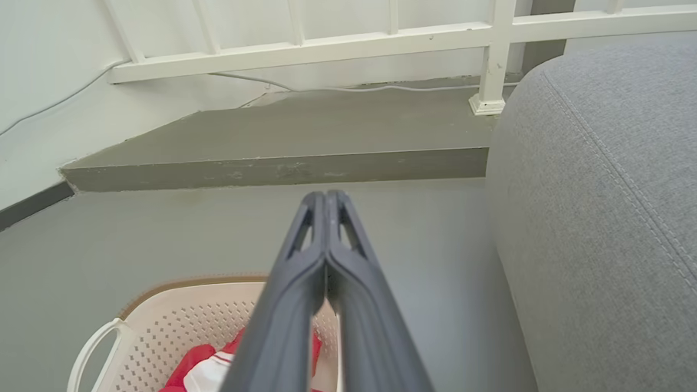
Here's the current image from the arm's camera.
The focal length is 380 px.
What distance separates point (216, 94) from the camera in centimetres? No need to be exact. Approximately 102 cm.
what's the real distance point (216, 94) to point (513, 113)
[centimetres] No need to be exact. Approximately 82 cm.
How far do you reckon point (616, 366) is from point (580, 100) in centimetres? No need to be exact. Approximately 24 cm.
